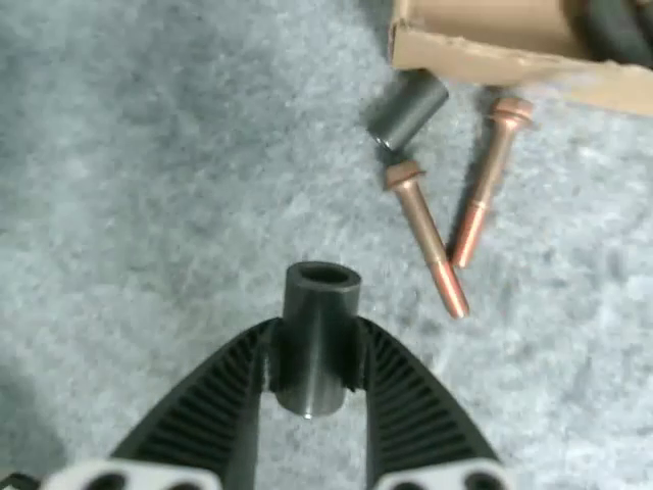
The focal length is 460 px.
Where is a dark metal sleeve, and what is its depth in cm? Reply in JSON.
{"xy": [316, 332], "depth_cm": 10.9}
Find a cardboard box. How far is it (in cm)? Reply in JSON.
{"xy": [467, 28], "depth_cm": 19.9}
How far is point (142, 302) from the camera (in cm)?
22.7
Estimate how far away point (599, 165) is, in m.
0.202
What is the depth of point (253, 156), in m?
0.216
